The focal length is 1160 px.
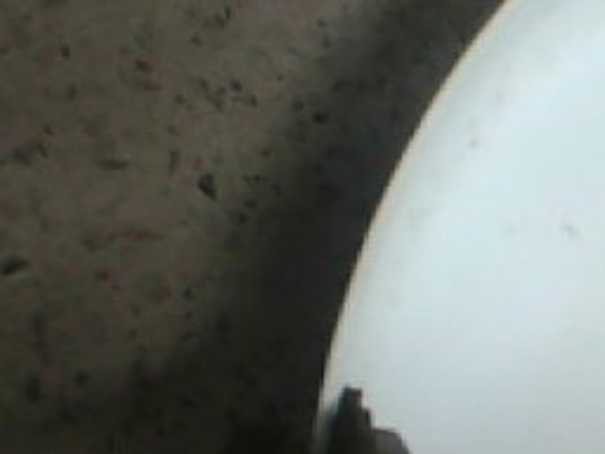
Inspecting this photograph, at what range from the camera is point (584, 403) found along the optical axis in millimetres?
157

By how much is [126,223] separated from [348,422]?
1.49 inches

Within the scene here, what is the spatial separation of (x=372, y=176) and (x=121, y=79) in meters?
0.035

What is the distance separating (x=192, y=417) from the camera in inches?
5.57

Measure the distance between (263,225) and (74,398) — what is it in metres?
0.032

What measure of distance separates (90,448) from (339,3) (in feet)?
0.220

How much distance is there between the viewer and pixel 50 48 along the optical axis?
0.471 ft

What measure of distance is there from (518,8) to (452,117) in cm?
1.8

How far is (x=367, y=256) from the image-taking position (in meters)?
0.147

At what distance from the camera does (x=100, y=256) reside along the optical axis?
14.2 centimetres

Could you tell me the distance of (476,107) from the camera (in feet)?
0.508

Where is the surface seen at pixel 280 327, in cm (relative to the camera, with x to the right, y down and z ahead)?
(-0.3, 1.3, 14.7)

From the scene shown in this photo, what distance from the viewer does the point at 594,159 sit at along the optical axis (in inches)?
6.36

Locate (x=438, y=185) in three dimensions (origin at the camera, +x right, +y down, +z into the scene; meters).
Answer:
(0.018, -0.005, 0.152)

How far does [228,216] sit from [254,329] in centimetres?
1.5

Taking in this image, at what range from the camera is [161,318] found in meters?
0.142

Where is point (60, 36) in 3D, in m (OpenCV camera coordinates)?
(-0.030, -0.023, 0.144)

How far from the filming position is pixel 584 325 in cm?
15.8
